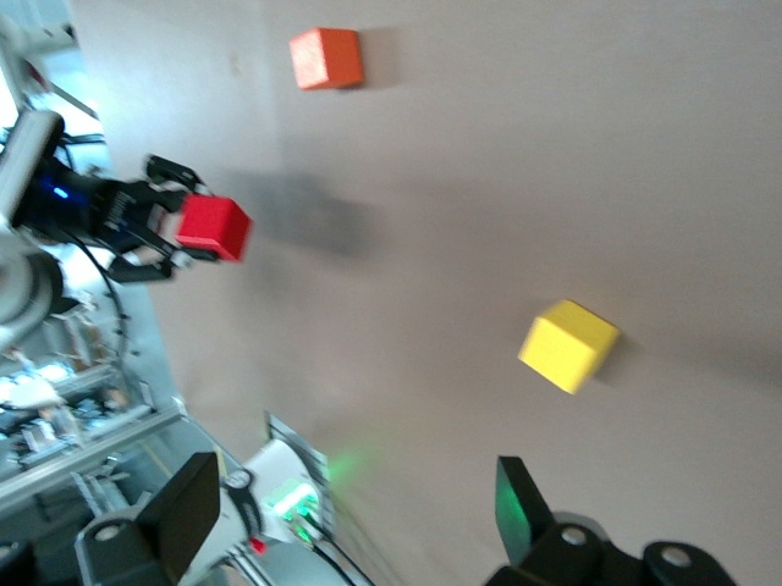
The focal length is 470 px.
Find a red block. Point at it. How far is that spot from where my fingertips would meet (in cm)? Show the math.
Where the fingertips would meet: at (362, 466), depth: about 16.4 cm
Red block: at (215, 225), depth: about 46.5 cm
Ahead = object depth - fingertip depth = 46.5 - 16.4 = 30.1 cm
Right of the fingertips: about -16.5 cm
Down from the fingertips: about -12.9 cm
Total distance = sqrt(ahead^2 + right^2 + down^2) = sqrt(30.1^2 + (-16.5)^2 + (-12.9)^2) = 36.7 cm
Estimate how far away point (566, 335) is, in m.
0.370
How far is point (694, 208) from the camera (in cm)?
32.2
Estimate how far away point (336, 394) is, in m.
0.742
